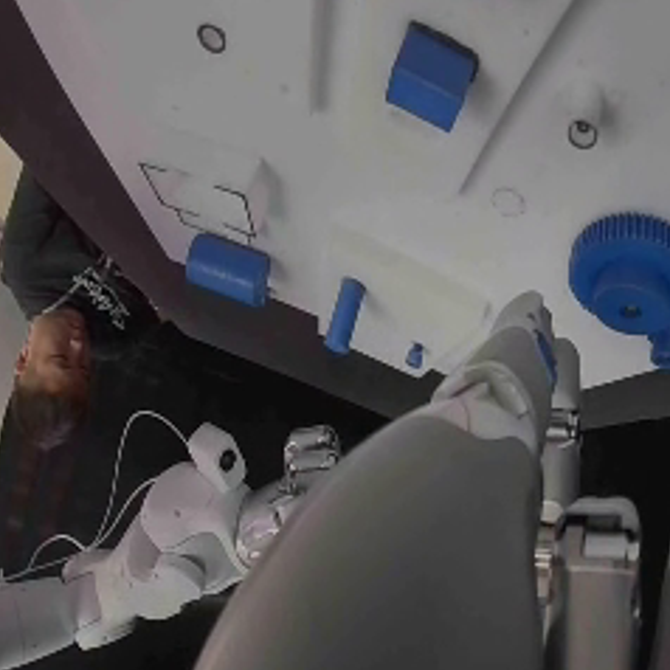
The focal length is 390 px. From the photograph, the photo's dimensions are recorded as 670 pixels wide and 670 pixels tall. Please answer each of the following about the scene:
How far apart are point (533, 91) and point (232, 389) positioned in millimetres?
1301

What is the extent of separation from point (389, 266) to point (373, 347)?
124 mm

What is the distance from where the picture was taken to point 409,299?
244 millimetres

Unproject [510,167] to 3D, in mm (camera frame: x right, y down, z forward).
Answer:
(65, -56, 139)

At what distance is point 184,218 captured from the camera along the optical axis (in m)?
0.257

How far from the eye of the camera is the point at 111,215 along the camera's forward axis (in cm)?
36.4

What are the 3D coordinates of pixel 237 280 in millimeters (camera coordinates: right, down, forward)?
(-72, -34, 288)

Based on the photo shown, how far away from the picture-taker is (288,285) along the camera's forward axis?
1.093ft

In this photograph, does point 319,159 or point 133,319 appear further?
point 133,319

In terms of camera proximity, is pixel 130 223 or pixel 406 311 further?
pixel 130 223

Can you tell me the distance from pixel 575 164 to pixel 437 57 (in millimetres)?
61

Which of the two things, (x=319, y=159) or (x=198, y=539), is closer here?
(x=319, y=159)

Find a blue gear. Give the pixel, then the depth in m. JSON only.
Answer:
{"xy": [637, 271], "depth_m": 0.121}

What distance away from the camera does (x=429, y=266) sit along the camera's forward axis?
0.221 metres

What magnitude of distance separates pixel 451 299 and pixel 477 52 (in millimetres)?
137

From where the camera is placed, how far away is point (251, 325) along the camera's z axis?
20.94 inches

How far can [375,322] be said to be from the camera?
294mm

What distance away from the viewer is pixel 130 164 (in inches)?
9.68
